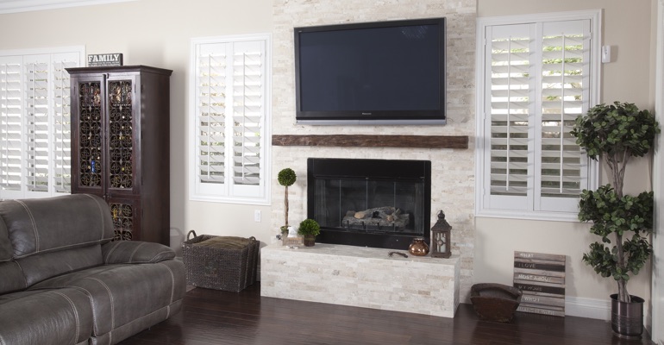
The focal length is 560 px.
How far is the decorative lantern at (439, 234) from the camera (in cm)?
468.0
